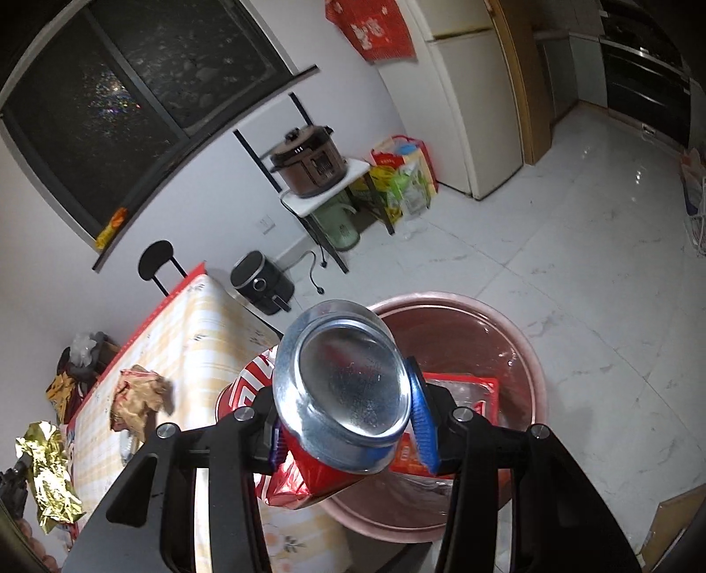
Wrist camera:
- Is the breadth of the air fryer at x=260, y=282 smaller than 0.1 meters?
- nope
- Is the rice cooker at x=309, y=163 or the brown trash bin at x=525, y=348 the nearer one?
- the brown trash bin
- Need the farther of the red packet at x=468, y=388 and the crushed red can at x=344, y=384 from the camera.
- the red packet
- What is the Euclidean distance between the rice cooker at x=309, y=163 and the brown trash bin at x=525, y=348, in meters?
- about 0.997 meters
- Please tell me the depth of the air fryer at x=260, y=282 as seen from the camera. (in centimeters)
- about 130.9 centimeters
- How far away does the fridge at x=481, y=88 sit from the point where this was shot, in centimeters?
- about 83.8 centimeters
